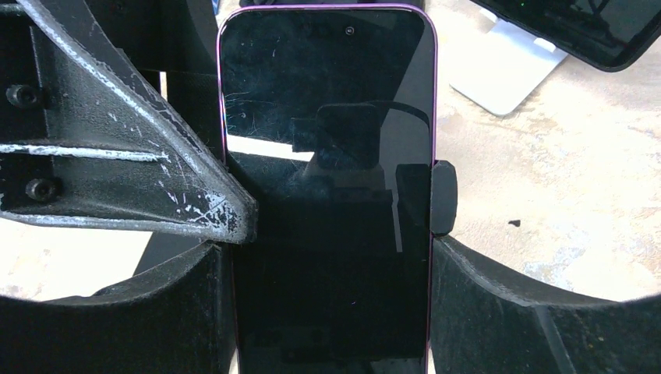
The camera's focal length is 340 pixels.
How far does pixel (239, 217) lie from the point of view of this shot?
0.104 metres.
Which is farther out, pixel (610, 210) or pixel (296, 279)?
Pixel (610, 210).
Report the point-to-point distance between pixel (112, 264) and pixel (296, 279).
0.367 metres.
